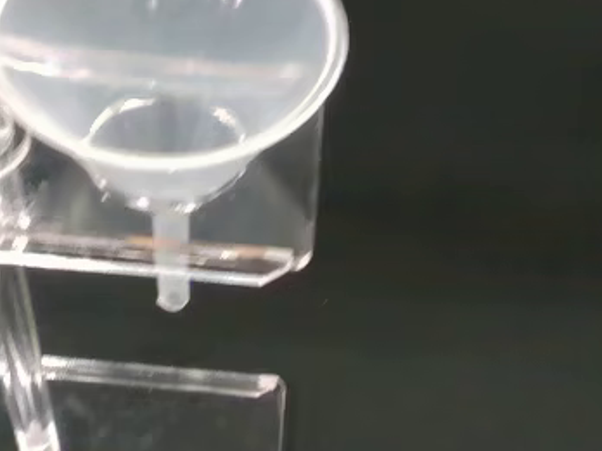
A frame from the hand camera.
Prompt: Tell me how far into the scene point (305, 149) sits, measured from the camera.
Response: 29.3 centimetres, roughly.

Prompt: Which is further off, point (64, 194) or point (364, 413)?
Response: Point (364, 413) lies farther out.

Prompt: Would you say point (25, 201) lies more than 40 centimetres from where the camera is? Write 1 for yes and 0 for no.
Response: 0

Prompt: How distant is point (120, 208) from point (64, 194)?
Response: That's roughly 1.6 centimetres.

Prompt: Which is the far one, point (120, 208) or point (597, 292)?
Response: Point (597, 292) is farther.

